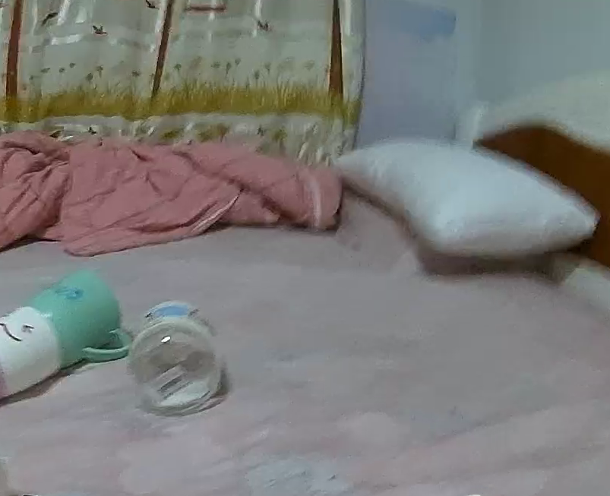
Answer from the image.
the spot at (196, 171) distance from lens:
4.0 feet
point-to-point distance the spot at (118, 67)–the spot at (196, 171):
1.5 feet
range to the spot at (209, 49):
4.3 feet
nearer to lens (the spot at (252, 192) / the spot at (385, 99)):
the spot at (252, 192)
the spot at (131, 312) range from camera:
2.0 feet
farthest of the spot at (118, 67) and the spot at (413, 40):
the spot at (413, 40)
